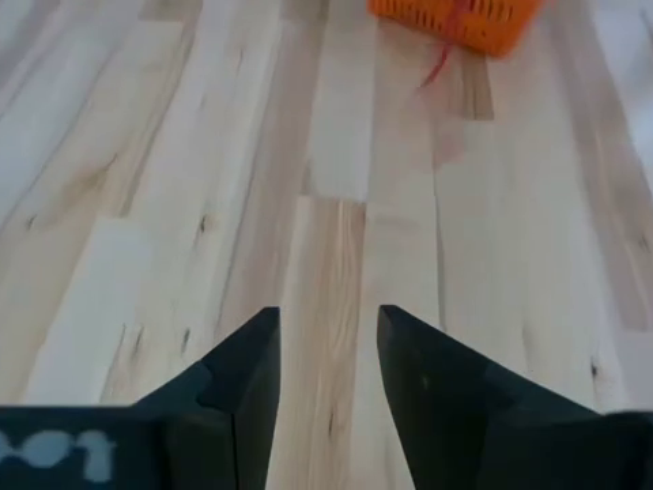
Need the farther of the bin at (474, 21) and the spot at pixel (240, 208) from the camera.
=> The bin at (474, 21) is deeper.
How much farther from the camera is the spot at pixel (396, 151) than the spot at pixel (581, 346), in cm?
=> Roughly 7.0 centimetres farther from the camera.
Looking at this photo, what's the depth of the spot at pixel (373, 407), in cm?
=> About 22.2 centimetres from the camera.
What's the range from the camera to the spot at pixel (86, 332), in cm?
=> The camera is 23.9 centimetres from the spot at pixel (86, 332).
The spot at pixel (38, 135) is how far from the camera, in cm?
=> It's 31.9 centimetres away.
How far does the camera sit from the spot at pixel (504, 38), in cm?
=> Approximately 34.7 centimetres.
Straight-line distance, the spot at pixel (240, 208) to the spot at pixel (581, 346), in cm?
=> The distance is about 20.9 centimetres.
